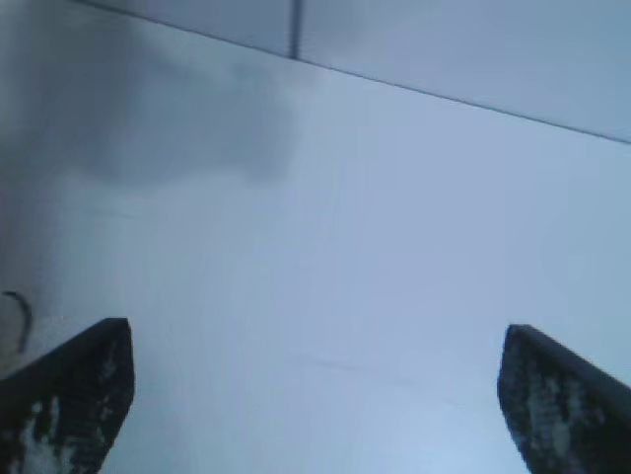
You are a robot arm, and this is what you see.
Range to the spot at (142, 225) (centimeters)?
30.2 centimeters.
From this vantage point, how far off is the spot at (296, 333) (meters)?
0.303 meters.
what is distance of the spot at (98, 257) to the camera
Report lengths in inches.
11.8 inches.
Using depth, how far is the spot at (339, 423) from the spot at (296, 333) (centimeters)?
5.8 centimeters.
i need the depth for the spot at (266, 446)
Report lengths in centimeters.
29.6 centimeters.
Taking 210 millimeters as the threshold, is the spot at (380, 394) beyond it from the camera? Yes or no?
Yes.
